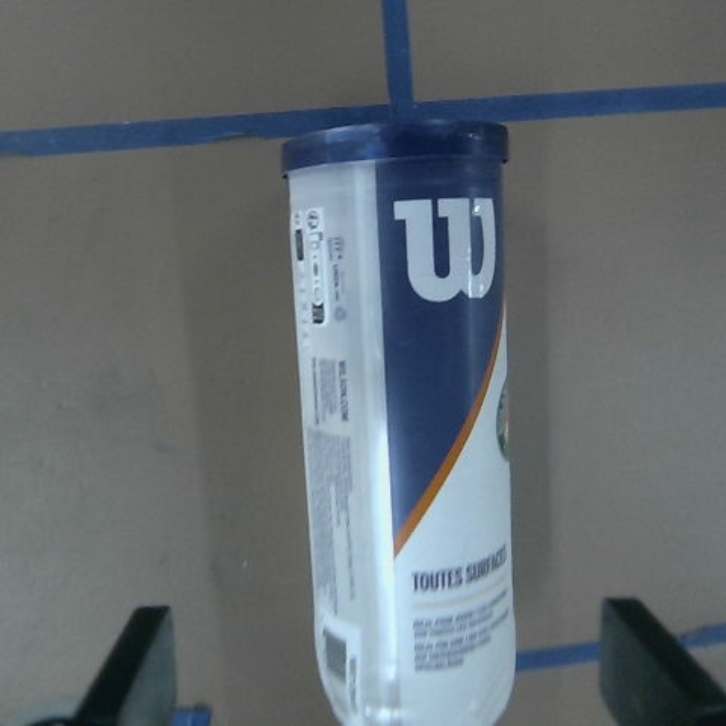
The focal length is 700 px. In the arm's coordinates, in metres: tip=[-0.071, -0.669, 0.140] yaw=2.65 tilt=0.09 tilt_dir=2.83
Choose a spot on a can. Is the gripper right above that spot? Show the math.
Can: pixel (395, 203)
Where the gripper would land: (349, 525)
Offset right in the image ≈ 0.014 m
Offset up in the image ≈ 0.101 m
Image right, in the arm's axes = (cos(yaw), sin(yaw)) = (cos(2.65), sin(2.65)) = (-0.882, 0.472)
Image up, in the arm's axes = (-sin(yaw), cos(yaw)) = (-0.472, -0.882)
Move = offset right · image right + offset up · image up = 0.014 · (-0.882, 0.472) + 0.101 · (-0.472, -0.882) = (-0.060, -0.082) m
New position = tip + move = (-0.071, -0.669) + (-0.060, -0.082) = (-0.131, -0.751) m
Length of the move = √((-0.060)² + (-0.082)²) = 0.102 m
Lined up (within 0.02 m)? 0.102 ≥ 0.02, so no
